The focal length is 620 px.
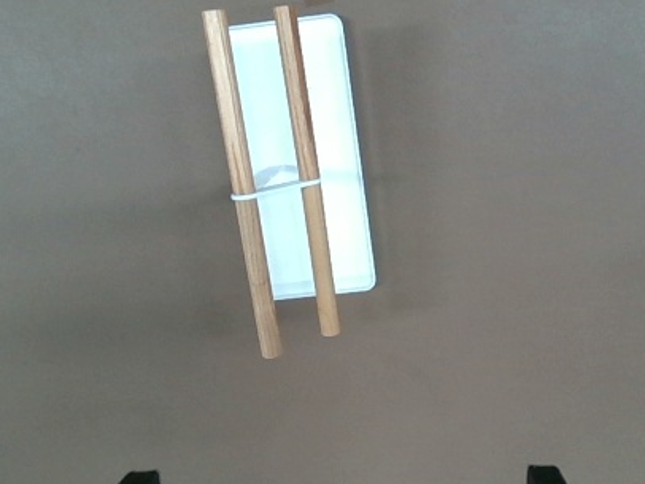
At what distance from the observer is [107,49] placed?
0.537 metres

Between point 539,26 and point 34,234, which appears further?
point 34,234

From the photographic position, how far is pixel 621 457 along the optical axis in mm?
576

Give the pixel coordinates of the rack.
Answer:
(286, 178)

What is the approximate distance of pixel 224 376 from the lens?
0.601 metres

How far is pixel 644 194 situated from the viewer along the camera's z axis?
51.1 centimetres

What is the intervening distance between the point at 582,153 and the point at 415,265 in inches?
6.90

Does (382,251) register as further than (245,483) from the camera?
No

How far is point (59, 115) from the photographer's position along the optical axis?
55.6cm

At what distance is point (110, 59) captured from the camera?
0.539m

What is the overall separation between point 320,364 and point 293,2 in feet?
1.059

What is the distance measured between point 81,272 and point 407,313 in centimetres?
30.2

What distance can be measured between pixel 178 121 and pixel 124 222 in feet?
0.348

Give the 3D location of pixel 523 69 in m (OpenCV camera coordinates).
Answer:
(0.167, -0.144, 0.499)

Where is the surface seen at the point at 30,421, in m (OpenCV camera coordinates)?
(-0.286, 0.178, 0.636)

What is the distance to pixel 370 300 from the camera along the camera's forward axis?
56.6 centimetres

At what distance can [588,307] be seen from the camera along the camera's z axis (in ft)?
1.779

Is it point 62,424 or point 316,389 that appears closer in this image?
point 316,389
